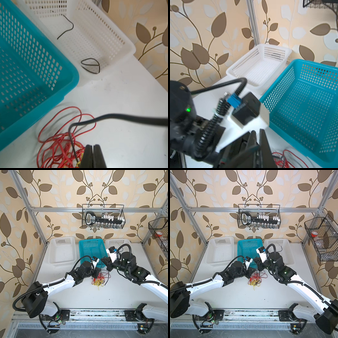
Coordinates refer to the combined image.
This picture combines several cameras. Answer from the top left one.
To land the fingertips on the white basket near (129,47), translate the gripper 13.2 cm to the right, 4.4 cm up and 33.7 cm forward.
